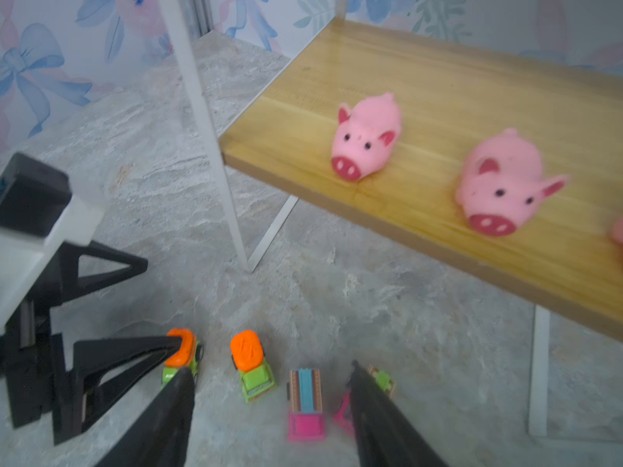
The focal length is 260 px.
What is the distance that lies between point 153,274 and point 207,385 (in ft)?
0.43

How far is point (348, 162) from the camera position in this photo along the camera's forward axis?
140mm

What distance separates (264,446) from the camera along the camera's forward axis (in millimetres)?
216

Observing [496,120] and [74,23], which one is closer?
[496,120]

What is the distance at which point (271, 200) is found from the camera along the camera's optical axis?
1.141 ft

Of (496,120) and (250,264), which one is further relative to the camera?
(250,264)

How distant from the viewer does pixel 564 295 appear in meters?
0.13

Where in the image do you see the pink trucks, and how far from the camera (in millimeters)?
(305, 398), 208 millimeters

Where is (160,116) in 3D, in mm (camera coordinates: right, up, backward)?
(-263, 190, -420)

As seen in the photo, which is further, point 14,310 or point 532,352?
point 532,352

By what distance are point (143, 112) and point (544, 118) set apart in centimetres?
51.4

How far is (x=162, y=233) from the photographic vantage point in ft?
1.00

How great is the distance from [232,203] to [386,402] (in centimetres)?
15.6

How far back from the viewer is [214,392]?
0.753 ft

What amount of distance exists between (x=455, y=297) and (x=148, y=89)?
1.899 ft

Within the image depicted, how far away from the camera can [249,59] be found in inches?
20.89

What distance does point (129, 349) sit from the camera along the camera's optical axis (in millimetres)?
161

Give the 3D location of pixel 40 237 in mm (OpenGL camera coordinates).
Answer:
(-151, -2, -126)
